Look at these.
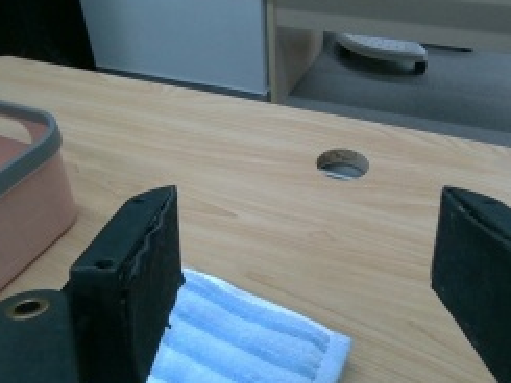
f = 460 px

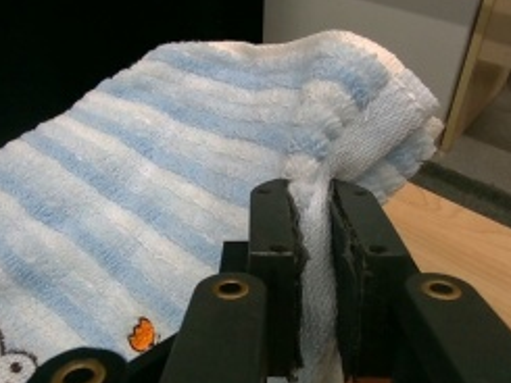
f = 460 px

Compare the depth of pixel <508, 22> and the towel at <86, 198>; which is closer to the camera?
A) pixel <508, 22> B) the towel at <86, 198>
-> B) the towel at <86, 198>
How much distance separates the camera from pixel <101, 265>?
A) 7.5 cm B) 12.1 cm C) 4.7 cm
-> B) 12.1 cm
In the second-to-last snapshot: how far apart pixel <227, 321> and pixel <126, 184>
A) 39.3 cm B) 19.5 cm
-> B) 19.5 cm
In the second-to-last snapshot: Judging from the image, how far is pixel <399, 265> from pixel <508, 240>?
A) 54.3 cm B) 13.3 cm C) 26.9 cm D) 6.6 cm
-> C) 26.9 cm
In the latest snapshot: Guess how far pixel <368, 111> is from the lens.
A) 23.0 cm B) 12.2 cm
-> B) 12.2 cm
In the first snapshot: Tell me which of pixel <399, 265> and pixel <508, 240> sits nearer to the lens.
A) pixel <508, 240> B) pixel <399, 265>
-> A) pixel <508, 240>
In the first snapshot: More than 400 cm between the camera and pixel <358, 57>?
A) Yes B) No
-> B) No
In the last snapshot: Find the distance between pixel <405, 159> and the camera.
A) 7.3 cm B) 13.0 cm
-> B) 13.0 cm
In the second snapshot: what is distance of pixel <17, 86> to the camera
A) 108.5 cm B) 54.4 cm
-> A) 108.5 cm
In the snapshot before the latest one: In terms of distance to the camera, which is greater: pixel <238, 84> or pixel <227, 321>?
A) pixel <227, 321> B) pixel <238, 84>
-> B) pixel <238, 84>
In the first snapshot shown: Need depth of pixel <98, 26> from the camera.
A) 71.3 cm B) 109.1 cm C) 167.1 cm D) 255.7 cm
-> C) 167.1 cm
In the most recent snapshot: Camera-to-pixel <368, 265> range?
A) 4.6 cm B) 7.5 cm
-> B) 7.5 cm
